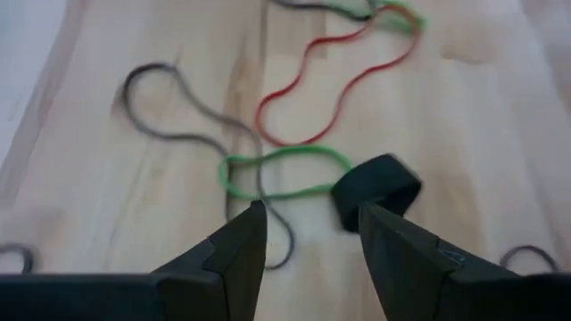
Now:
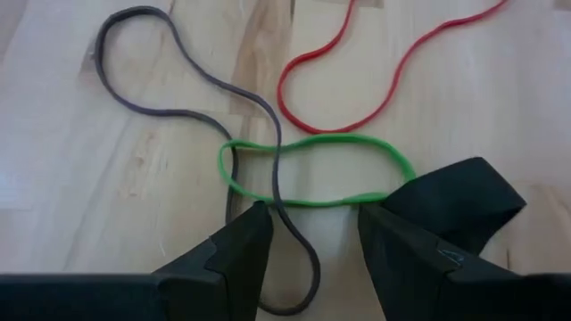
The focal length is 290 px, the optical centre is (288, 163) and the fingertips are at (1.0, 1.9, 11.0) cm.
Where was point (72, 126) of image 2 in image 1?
[107, 148]
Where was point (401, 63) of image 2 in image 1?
[341, 96]
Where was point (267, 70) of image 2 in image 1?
[247, 105]
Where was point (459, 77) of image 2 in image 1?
[382, 103]
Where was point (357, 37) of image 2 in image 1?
[310, 79]
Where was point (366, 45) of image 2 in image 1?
[316, 84]
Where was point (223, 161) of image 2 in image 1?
[221, 171]
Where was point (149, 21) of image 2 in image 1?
[160, 72]
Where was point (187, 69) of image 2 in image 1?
[190, 105]
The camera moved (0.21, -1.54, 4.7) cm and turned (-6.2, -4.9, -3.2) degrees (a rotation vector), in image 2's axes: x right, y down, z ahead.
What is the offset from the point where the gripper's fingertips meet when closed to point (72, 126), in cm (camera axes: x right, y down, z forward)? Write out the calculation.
Same point in image 1: (107, 148)
Lens distortion: small
Without the rotation = (107, 148) rotated by (6.2, 4.9, 3.2) degrees = (140, 109)
Shift in x = 140 - 72 = 68 px
Pixels from centre = 140 - 288 = -148 px
Depth = (focal length · move right - pixels from centre · move ahead) / shift = (290 · 0.21 - (-148) · 4.7) / 68 = (60.9 - (-695.6)) / 68 = 756.5 / 68 = 11.1 cm
Right of the camera = (x - centre x) · depth / focal length = (72 - 288) · 11.1 / 290 = -8.3 cm
Down from the camera = (y - centre y) · depth / focal length = (126 - 163) · 11.1 / 290 = -1.4 cm
From the fingertips = (right, down, depth) - fingertips = (-8.3, -1.4, 11.1) - (1.0, 1.9, 11.0) = (-9.3, -3.3, 0.1) cm
Would the fingertips close on that exact spot? no
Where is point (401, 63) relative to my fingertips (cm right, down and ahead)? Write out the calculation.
Same point in image 1: (341, 96)
Lens distortion: small
Without the rotation = (341, 96) rotated by (6.2, 4.9, 3.2) degrees = (374, 64)
Shift in x = 374 - 401 = -27 px
Pixels from centre = 374 - 288 = 86 px
Depth = (focal length · move right - pixels from centre · move ahead) / shift = (290 · 0.21 - 86 · 4.7) / (-27) = (60.9 - 404.2) / (-27) = -343.3 / (-27) = 12.7 cm
Right of the camera = (x - centre x) · depth / focal length = (401 - 288) · 12.7 / 290 = 4.9 cm
Down from the camera = (y - centre y) · depth / focal length = (63 - 163) · 12.7 / 290 = -4.4 cm
From the fingertips = (right, down, depth) - fingertips = (4.9, -4.4, 12.7) - (1.0, 1.9, 11.0) = (3.9, -6.3, 1.7) cm
Would the fingertips close on that exact spot? no
